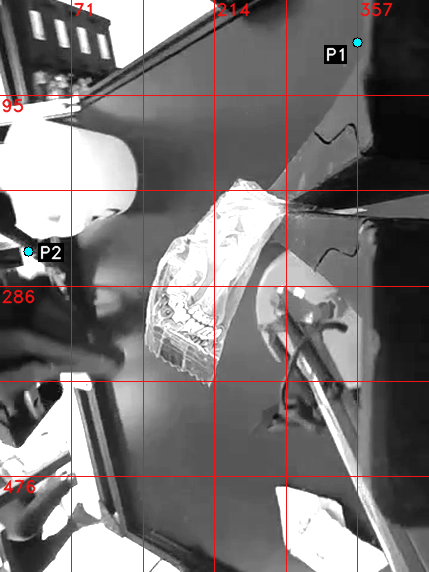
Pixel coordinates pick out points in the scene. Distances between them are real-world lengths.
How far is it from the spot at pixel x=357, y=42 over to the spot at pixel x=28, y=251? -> It's about 54.7 cm.
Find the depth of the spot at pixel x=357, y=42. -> I'd estimate 31.5 cm.
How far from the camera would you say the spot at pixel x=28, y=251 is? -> I'd estimate 62.5 cm.
